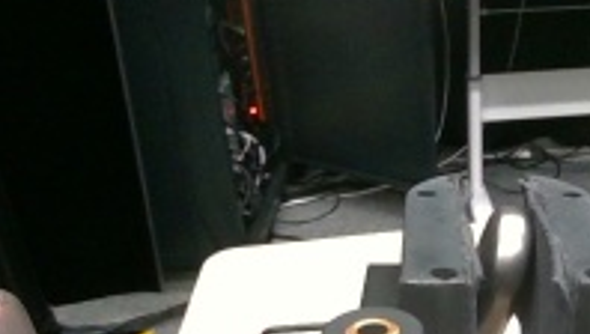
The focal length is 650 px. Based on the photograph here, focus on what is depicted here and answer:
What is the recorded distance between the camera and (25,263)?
1.36 m

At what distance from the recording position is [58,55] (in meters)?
1.28

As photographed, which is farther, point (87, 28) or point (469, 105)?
point (469, 105)

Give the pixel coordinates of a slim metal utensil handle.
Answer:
(499, 269)

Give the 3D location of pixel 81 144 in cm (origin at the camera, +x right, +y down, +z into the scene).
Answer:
(-39.5, -4.0, 135.1)

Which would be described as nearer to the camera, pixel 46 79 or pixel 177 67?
pixel 46 79

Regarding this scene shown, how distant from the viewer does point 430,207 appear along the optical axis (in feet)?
0.32

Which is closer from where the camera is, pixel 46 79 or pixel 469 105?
pixel 46 79

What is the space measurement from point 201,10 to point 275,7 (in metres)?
0.54

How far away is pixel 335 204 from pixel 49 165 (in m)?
0.90

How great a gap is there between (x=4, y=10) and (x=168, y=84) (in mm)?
338

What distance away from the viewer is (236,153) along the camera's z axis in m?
1.85

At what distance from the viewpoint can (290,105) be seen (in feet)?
6.79

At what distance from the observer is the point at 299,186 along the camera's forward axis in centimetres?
219.9

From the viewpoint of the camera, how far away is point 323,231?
1889 mm

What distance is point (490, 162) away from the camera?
2141mm

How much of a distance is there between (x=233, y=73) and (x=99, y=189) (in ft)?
2.31

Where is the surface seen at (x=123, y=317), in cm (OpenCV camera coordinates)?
(-37.6, 34.4, 156.2)
